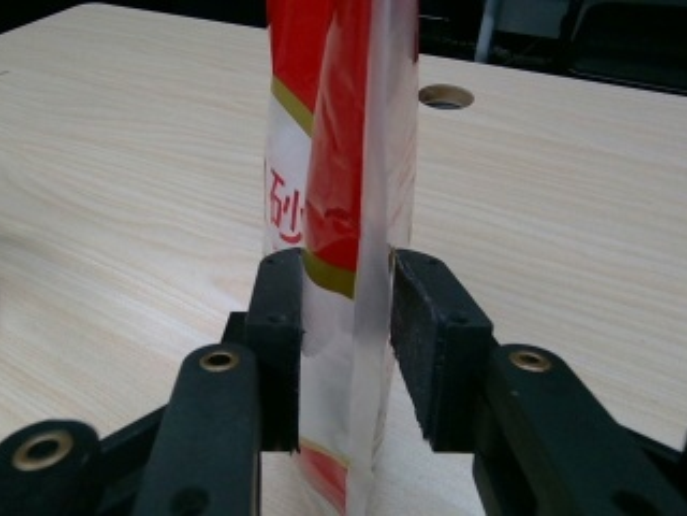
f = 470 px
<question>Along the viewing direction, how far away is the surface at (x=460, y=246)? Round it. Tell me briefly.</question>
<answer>The depth of the surface at (x=460, y=246) is 29 cm.</answer>
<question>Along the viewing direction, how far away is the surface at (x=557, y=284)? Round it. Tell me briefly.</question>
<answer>The depth of the surface at (x=557, y=284) is 27 cm.</answer>
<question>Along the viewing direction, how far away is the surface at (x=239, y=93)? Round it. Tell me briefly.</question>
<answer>The depth of the surface at (x=239, y=93) is 43 cm.</answer>
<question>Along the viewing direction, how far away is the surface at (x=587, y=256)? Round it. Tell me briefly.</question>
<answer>The depth of the surface at (x=587, y=256) is 28 cm.</answer>
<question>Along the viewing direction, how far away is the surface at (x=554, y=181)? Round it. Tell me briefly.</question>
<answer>The depth of the surface at (x=554, y=181) is 33 cm.</answer>
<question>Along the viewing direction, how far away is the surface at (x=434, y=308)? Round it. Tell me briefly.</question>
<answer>The depth of the surface at (x=434, y=308) is 8 cm.</answer>
